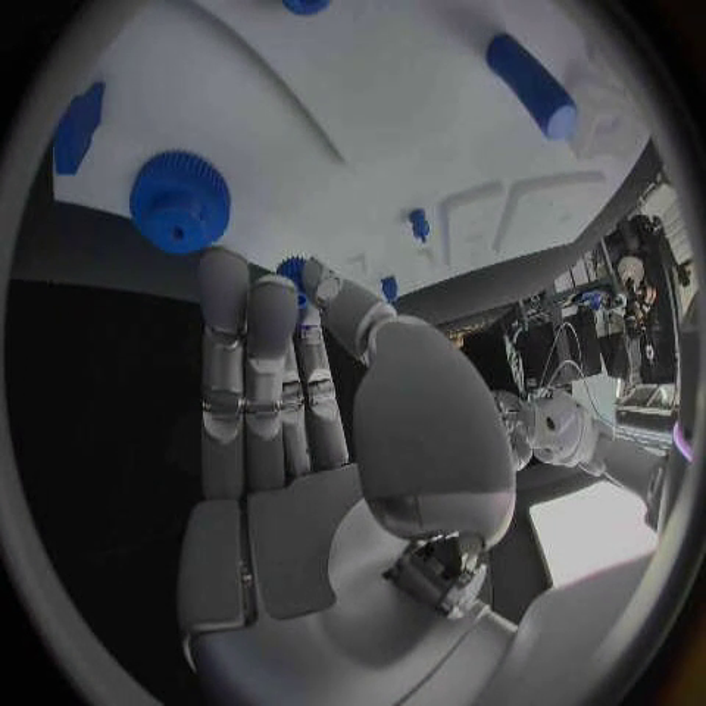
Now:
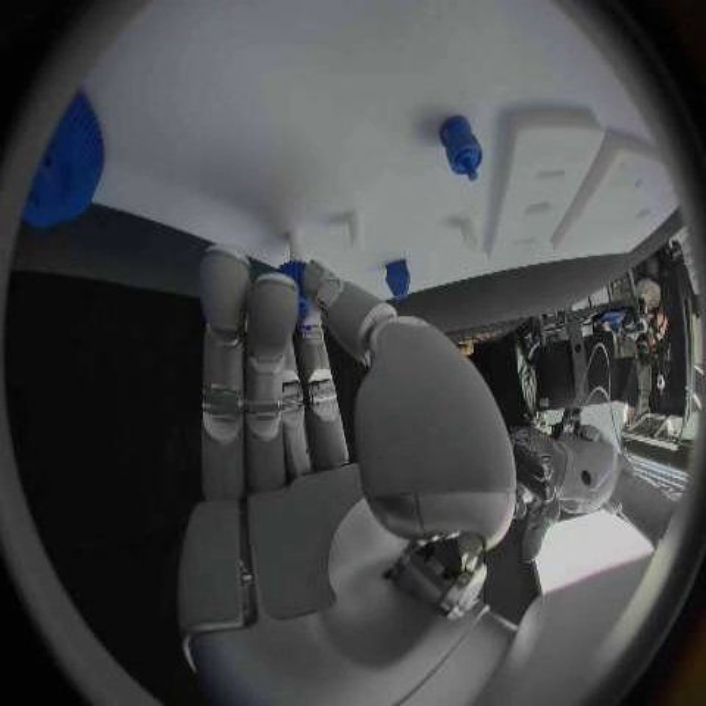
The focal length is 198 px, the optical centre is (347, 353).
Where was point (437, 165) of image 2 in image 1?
[413, 227]
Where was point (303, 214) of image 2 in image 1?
[337, 255]
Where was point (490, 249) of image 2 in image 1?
[449, 263]
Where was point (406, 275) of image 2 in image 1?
[395, 286]
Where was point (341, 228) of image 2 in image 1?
[357, 261]
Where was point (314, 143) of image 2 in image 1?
[350, 224]
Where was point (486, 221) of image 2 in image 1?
[446, 248]
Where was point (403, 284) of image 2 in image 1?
[393, 292]
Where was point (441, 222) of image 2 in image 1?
[418, 252]
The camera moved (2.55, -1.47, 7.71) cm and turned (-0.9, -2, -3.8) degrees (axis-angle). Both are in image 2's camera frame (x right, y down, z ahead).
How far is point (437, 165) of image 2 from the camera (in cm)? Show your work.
Same point in image 1: (413, 227)
Lens distortion: too large to triangulate
Depth ≈ 7.0 cm
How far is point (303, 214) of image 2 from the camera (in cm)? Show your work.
Same point in image 1: (337, 255)
Lens distortion: too large to triangulate
Depth ≈ 9.7 cm
